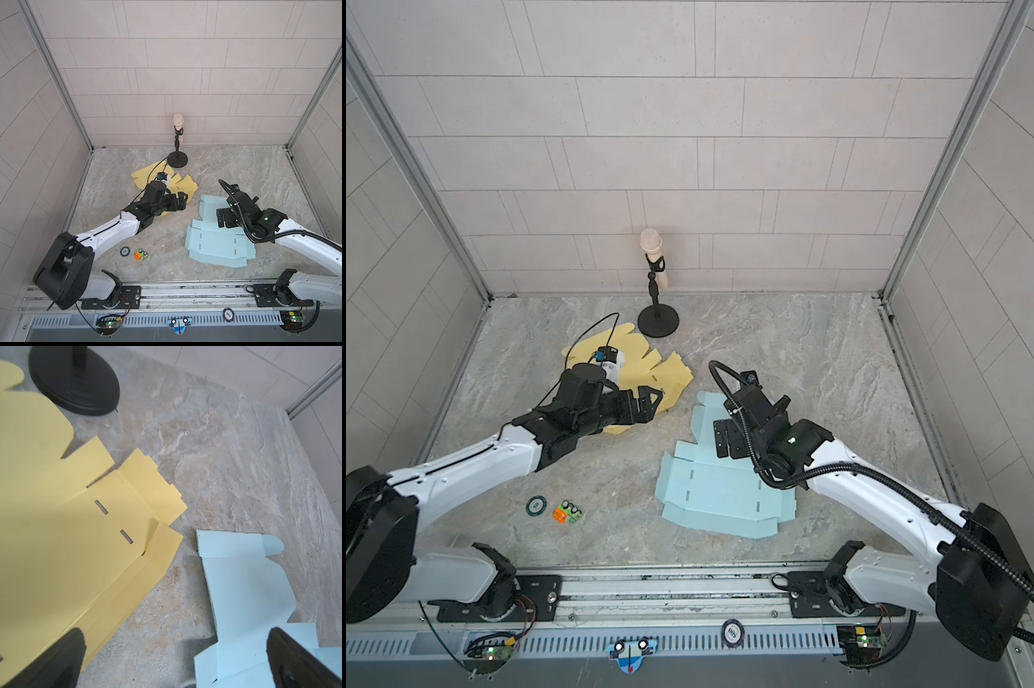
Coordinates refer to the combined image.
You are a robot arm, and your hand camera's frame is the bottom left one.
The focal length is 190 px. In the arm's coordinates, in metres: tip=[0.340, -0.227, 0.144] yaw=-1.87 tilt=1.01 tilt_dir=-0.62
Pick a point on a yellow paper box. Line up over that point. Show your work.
Yellow paper box: pixel (14, 523)
Spot straight below the gripper: (116, 635)
Offset right in the image ~ -0.112 m
Offset up in the image ~ 0.093 m
Image right, in the arm's axes = (cos(yaw), sin(yaw)) = (cos(-1.87), sin(-1.87)) = (-0.295, -0.956)
Image up, in the arm's axes = (-sin(yaw), cos(yaw)) = (0.956, -0.295)
Move = offset right * image right + offset up * image up = -0.112 * (-0.295, -0.956) + 0.093 * (0.956, -0.295) = (0.122, 0.080) m
New position = tip + move = (0.340, -0.227) + (0.122, 0.080) = (0.462, -0.147) m
Length of the move = sqrt(0.122**2 + 0.080**2) = 0.146 m
Already lined up (within 0.02 m)? 0.146 >= 0.02, so no
